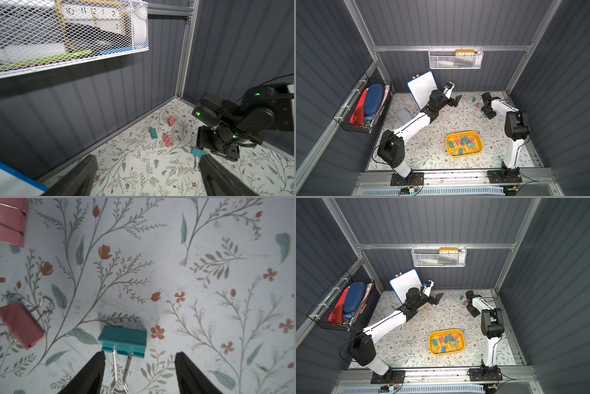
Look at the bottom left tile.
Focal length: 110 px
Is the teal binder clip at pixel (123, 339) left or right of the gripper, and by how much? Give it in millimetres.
20 millimetres to the left
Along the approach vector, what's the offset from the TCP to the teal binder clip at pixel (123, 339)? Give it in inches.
roughly 0.9 inches
